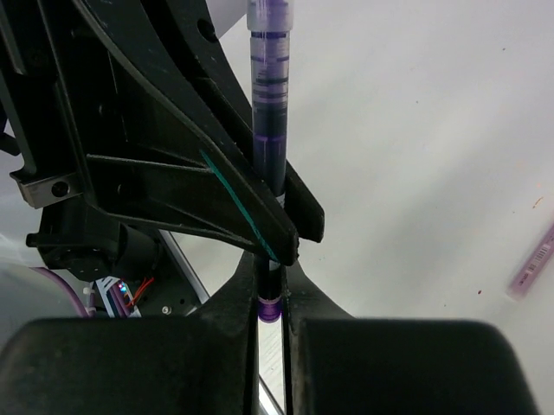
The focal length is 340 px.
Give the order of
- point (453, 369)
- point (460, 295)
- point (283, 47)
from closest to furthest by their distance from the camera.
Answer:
point (453, 369) < point (283, 47) < point (460, 295)

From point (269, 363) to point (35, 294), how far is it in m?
0.398

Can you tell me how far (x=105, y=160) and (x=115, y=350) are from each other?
0.097 metres

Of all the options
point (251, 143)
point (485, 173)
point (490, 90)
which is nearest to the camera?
point (251, 143)

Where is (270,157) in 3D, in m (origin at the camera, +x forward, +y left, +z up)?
(0.098, 0.001, 0.015)

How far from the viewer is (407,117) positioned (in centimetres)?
38.3

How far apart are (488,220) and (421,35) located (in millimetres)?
251

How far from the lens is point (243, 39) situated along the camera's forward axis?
0.552 meters

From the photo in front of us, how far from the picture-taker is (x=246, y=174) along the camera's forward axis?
0.315 ft

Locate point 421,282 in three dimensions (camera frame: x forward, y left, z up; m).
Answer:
(0.312, -0.136, -0.069)

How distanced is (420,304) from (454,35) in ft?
1.050

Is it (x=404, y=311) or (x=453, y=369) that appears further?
(x=404, y=311)

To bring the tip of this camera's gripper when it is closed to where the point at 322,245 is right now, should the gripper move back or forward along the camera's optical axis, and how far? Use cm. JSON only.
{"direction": "forward", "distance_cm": 21.5}

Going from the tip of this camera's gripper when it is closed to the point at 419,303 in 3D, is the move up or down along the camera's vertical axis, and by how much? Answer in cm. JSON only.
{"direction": "down", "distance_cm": 6.6}

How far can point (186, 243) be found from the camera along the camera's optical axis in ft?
1.430

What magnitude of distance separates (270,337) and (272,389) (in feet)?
0.157

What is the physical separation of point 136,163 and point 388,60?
0.400m

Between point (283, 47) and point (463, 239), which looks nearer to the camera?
point (283, 47)

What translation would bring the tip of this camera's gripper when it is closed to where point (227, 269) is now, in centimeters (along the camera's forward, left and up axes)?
(24.9, 5.5, -5.1)

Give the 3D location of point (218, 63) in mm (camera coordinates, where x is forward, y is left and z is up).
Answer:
(113, 19, 49)

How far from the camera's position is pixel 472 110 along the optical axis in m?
0.357

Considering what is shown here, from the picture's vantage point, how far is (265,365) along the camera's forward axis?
33.8cm

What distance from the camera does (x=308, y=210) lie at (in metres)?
0.110

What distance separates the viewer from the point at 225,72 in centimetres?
11.4

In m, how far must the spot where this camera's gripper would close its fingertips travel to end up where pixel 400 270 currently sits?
0.216

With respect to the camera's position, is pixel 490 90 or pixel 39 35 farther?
pixel 490 90

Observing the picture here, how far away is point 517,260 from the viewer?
0.289 m
